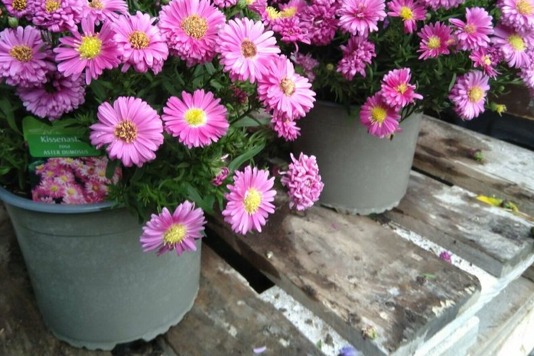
8 centimetres of clearance, enough for the pink daisy-like flower located at 128,130? Write 1 for yes and 0 for no.
Answer:
1
How far from the camera would you say the green plant label is? Report lengths in cm. A rough figure will do.
Answer:
49 centimetres
Can you tell me whether the gray plastic flower pot located at 99,271 or the pink daisy-like flower located at 128,130 is closer to the camera?
Answer:
The pink daisy-like flower
